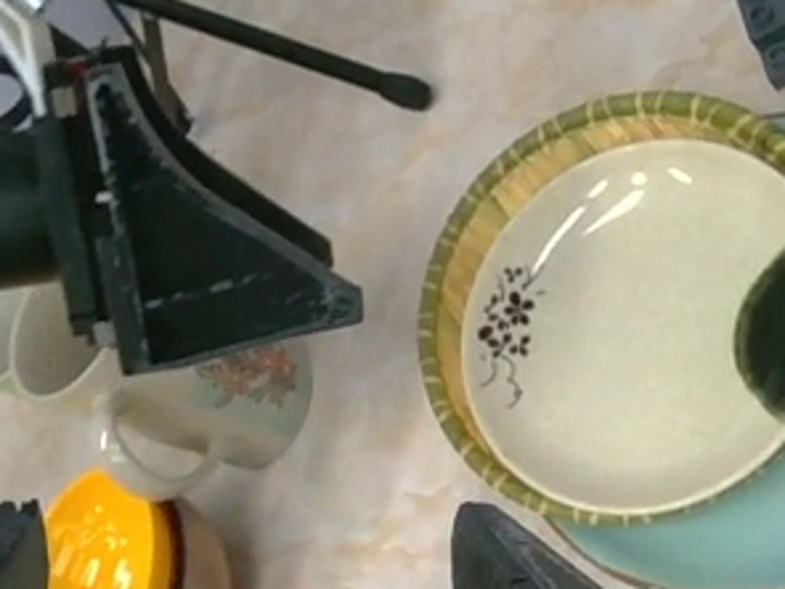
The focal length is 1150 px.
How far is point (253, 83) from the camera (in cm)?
77.2
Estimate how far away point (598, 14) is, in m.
0.577
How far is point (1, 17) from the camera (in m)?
0.376
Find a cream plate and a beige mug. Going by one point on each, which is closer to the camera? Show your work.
Cream plate: pixel (656, 293), depth ~ 46.2 cm
Beige mug: pixel (218, 409), depth ~ 58.2 cm
Compare the depths: 46.2 < 58.2
Closer: cream plate
